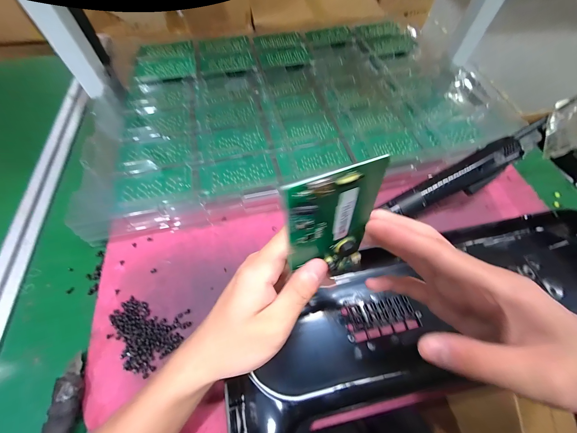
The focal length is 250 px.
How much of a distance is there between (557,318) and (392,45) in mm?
587

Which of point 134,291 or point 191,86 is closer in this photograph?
point 134,291

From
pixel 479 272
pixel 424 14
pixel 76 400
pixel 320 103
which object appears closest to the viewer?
pixel 479 272

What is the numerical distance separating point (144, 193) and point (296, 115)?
10.57 inches

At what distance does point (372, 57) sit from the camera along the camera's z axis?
51.2 centimetres

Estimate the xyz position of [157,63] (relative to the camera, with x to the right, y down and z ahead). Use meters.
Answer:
(-0.250, -0.291, 0.469)

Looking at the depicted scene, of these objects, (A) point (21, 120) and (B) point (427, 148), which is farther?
(A) point (21, 120)

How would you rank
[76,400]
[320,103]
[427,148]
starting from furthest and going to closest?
[320,103]
[427,148]
[76,400]

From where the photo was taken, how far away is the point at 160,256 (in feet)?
1.037

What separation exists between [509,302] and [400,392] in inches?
7.05

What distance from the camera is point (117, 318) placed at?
0.905 ft

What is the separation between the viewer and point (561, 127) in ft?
0.945

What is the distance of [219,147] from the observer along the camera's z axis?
383 mm

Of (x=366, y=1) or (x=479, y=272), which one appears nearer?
(x=479, y=272)

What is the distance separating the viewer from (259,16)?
0.917 metres

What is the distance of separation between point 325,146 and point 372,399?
1.074 ft

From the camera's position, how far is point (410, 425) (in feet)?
1.298

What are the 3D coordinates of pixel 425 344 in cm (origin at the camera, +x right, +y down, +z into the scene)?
(8.3, 7.8, 14.9)

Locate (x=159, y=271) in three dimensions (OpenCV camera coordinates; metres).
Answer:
(-0.161, 0.069, 0.307)

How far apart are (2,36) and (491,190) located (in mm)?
1299

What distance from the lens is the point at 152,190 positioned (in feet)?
1.107

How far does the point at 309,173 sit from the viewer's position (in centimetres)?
36.3

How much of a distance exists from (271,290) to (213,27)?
1030mm
